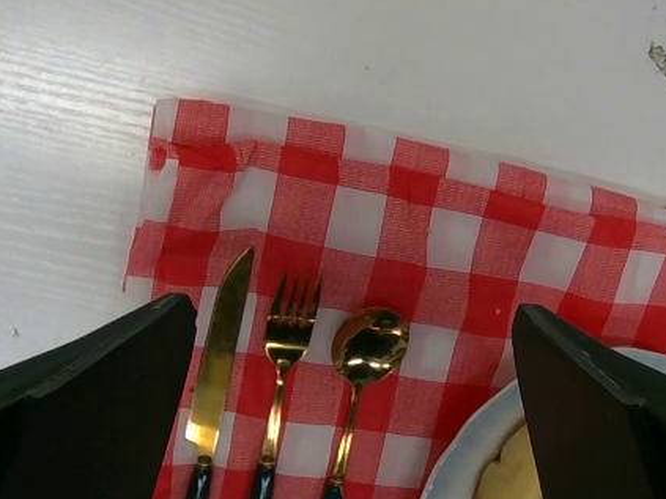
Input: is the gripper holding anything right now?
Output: no, its jaws are open and there's nothing gripped between them.
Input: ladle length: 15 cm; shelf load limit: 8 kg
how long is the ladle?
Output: 15 cm
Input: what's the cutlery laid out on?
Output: a red and white checkered cloth
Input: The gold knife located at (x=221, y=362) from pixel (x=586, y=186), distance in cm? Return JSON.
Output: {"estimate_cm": 21.6}
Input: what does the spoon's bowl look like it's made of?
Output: it looks like shiny gold-colored metal.
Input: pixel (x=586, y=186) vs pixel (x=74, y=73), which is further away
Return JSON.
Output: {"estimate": "pixel (x=586, y=186)"}
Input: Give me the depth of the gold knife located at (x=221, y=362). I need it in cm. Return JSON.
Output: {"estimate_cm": 31.5}
